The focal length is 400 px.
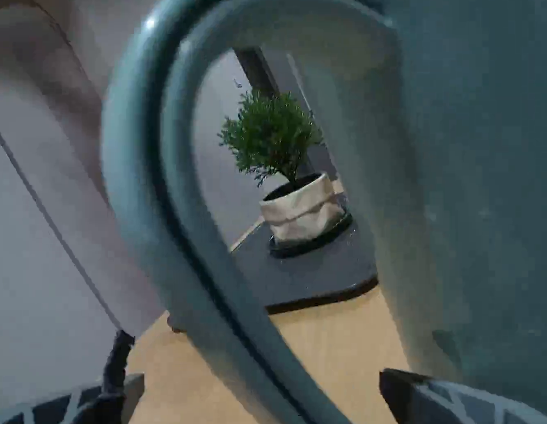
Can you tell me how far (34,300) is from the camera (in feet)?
4.27

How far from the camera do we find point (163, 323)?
0.52 meters

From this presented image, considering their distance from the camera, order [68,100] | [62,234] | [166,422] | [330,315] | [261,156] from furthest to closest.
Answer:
1. [68,100]
2. [62,234]
3. [261,156]
4. [330,315]
5. [166,422]

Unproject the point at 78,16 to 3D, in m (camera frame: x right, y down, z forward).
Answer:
(-0.979, -1.002, 1.972)

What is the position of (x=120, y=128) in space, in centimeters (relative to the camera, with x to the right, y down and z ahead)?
(-2.6, -1.4, 6.7)

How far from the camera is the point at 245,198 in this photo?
105.69 inches

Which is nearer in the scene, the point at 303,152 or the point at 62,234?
the point at 303,152

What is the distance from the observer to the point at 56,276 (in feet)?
4.61

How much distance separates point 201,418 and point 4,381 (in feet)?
4.00

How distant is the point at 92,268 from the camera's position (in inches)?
68.68

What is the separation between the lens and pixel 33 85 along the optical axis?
1.80m

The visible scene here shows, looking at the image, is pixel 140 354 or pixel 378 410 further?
pixel 140 354

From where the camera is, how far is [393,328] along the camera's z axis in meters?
0.30

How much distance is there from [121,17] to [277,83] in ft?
6.09

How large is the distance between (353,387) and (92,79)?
2255 millimetres

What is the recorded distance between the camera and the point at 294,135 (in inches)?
21.64

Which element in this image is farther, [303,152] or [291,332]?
[303,152]

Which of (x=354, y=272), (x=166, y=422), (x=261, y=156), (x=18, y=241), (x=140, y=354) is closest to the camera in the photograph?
(x=166, y=422)

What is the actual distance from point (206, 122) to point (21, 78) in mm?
1103

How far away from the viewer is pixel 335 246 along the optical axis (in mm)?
504

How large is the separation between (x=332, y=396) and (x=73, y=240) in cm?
173.4

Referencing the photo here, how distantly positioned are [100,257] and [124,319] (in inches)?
12.26

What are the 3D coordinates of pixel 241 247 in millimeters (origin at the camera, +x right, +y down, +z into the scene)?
(-58, 60, 711)
